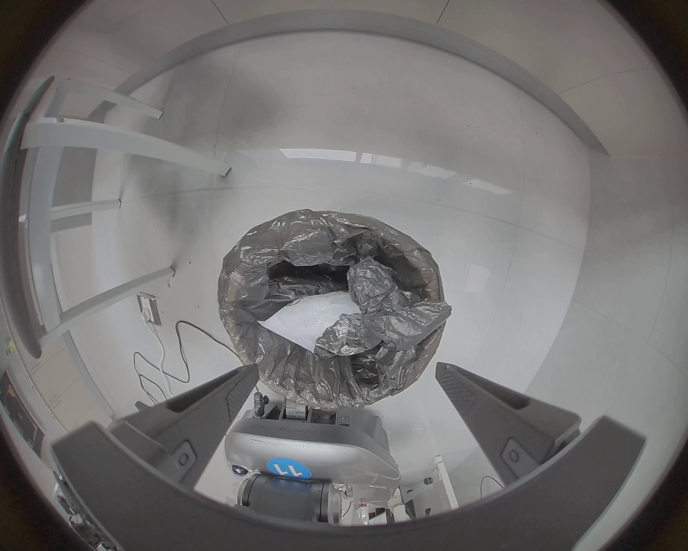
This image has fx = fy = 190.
distance camera to the surface at x=496, y=312 (m)	0.45
the surface at x=510, y=271 depth from viewpoint (m)	0.42
nearer item, the surface at x=484, y=341 vs the surface at x=293, y=336	surface at x=293, y=336
